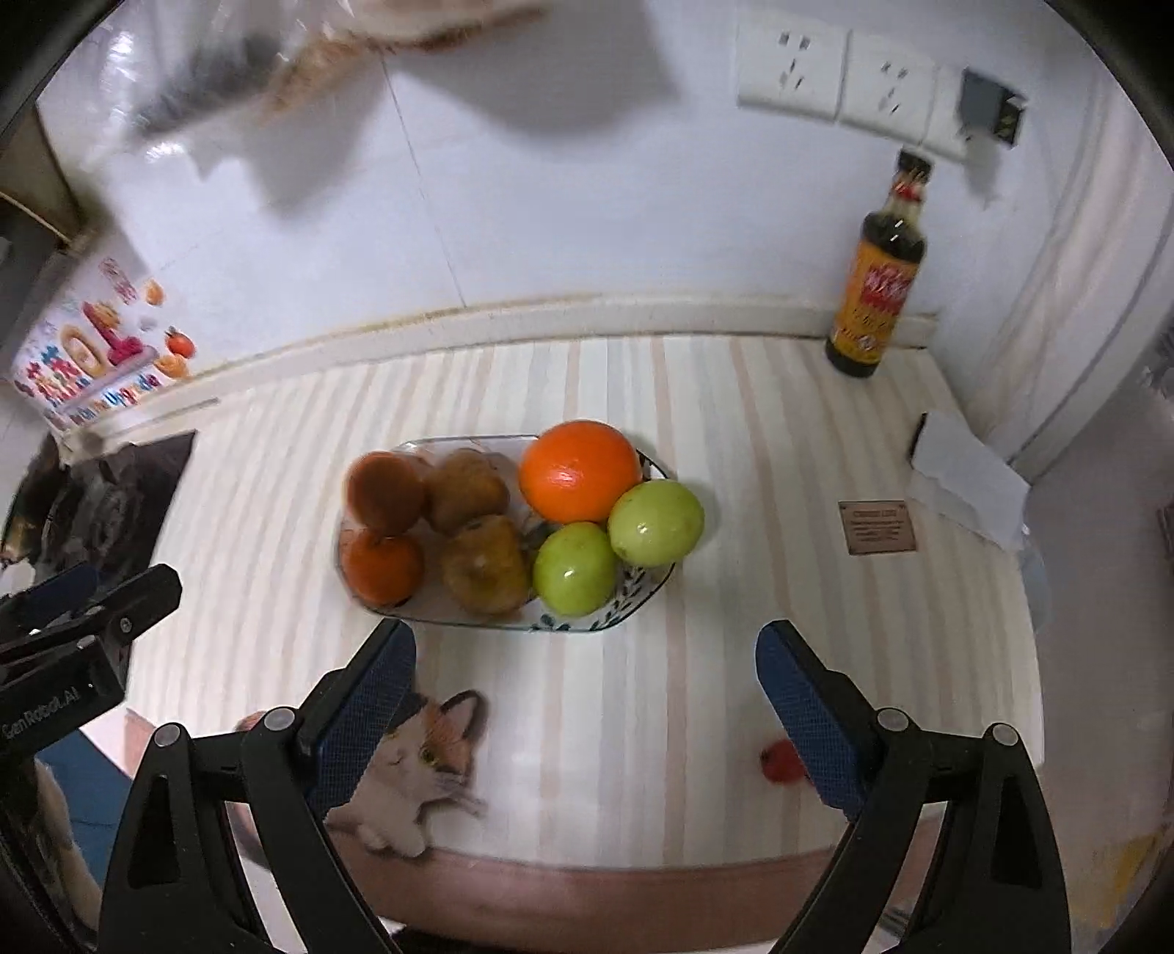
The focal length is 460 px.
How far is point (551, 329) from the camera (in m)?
0.447
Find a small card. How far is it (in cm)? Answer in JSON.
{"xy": [874, 525], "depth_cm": 32.6}
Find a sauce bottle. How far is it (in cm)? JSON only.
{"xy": [890, 253], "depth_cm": 27.5}
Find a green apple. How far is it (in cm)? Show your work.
Position in the image: (577, 561)
Edge pixels: (574, 523), (574, 616)
Apparent size = 616 − 523 = 93 px
True size ≈ 5.9 cm
Distance from the camera = focal length × true size ÷ apparent size = 460 × 5.9 ÷ 93 = 29.2 cm
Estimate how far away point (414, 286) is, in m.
0.407
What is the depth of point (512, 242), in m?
0.369
